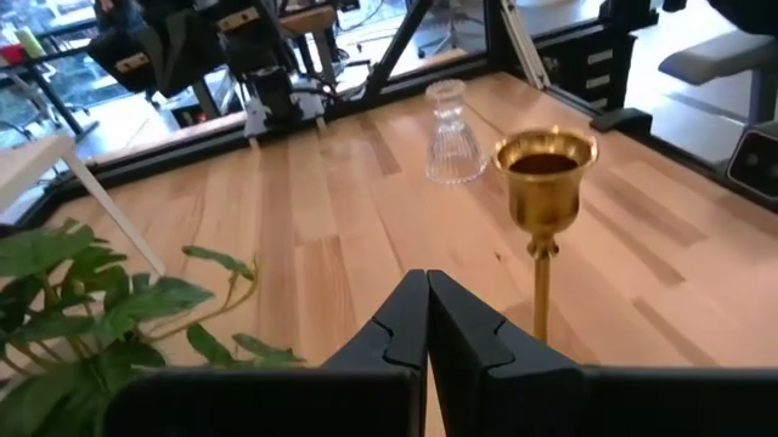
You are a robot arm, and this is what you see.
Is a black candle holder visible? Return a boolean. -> False
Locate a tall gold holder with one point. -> (543, 206)
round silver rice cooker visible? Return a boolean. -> False
